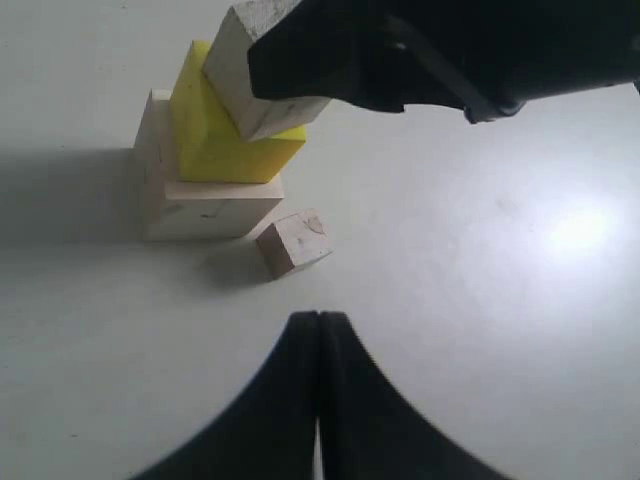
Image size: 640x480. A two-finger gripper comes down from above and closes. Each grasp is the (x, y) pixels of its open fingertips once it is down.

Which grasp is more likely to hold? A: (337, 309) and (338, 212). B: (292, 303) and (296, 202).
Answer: B

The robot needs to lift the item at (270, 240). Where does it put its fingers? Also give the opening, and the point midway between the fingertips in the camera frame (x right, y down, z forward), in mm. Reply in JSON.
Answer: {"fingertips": [[291, 300], [296, 203]], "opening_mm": 86, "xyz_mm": [-20, 27, 408]}

